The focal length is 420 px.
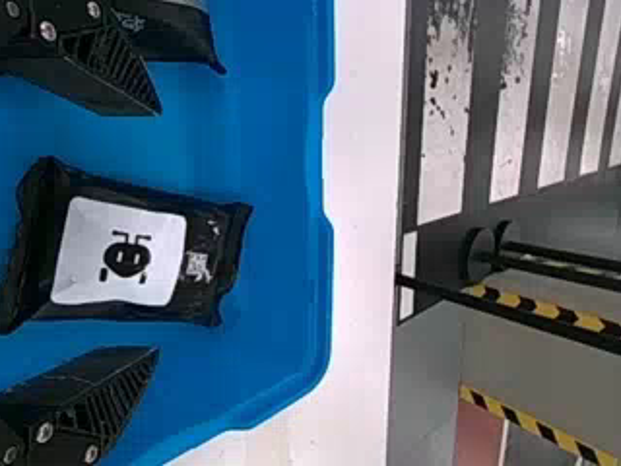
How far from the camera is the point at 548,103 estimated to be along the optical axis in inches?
106.70

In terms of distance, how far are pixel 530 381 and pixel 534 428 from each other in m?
0.257

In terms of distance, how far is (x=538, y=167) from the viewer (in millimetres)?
2799

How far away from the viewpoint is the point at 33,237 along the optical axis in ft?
0.688

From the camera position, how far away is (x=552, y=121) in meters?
2.819

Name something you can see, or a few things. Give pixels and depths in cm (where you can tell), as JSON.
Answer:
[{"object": "white label", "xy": [82, 278]}, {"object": "black pouch", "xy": [123, 255], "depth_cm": 23.4}]

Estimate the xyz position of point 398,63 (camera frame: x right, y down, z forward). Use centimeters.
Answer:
(8.6, -16.6, 40.8)

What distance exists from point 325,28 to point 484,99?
212.7 cm

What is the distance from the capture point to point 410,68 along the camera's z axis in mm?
1655

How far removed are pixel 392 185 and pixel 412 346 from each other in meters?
1.784

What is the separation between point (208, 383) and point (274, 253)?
0.096 m

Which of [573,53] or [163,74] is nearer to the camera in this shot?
[163,74]

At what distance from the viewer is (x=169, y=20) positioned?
22.0cm

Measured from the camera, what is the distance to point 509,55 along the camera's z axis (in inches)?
87.01

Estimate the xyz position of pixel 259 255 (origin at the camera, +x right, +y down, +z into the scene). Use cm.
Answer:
(-3.8, 1.6, 30.7)

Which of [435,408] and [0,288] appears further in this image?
[435,408]

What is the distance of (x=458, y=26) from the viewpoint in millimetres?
1827

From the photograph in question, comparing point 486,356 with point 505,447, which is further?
point 505,447
